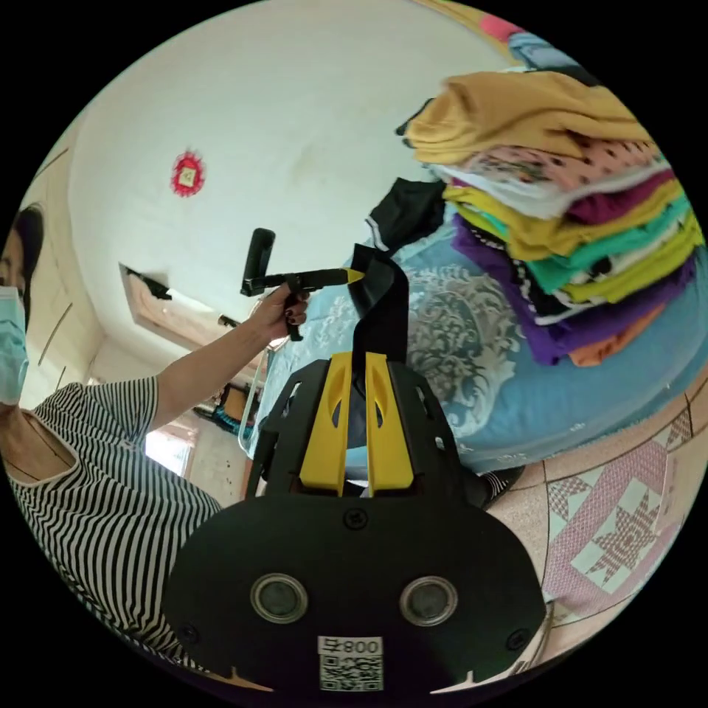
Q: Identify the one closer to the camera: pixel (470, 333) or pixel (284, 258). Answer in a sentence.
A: It looks like pixel (470, 333) is nearer.
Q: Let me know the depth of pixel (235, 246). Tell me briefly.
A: 1.167 meters, roughly.
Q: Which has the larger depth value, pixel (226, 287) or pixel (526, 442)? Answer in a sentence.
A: I'd go with pixel (226, 287).
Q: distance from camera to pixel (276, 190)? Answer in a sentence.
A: It's 0.877 meters away.
